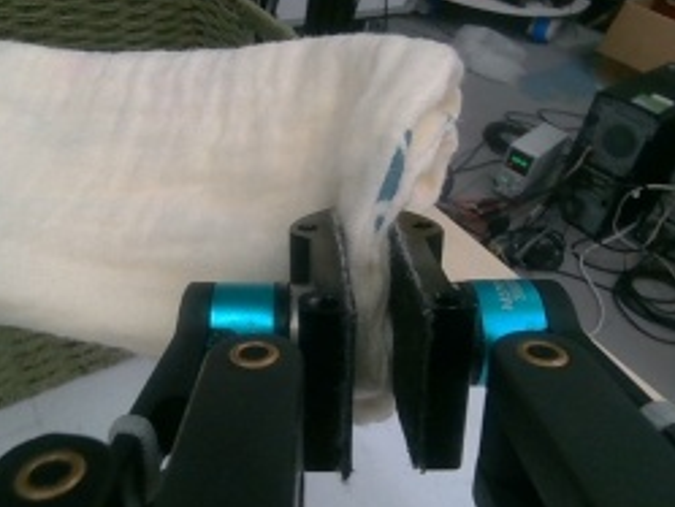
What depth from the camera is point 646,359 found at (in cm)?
132.0

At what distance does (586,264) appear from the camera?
60.13 inches

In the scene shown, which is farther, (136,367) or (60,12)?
(60,12)

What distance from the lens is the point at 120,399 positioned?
30.5 cm

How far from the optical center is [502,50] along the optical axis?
244.5cm

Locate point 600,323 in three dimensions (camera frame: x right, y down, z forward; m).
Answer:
(0.595, 0.160, 1.382)

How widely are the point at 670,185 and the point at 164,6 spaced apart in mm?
1350

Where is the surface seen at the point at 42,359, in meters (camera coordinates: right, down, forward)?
(-0.148, 0.053, 0.286)

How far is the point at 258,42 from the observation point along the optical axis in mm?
420

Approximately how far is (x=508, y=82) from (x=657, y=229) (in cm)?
101.8

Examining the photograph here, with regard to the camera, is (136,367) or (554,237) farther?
(554,237)

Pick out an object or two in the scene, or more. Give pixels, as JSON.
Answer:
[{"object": "cloth", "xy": [63, 201]}]

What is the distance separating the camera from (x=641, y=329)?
1.386 metres

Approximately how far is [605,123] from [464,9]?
1.615 m

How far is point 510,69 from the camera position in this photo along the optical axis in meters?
2.386

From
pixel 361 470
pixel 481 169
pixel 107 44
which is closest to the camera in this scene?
pixel 361 470

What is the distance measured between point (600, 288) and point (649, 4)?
1511 mm

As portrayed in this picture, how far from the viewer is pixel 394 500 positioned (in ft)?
0.956
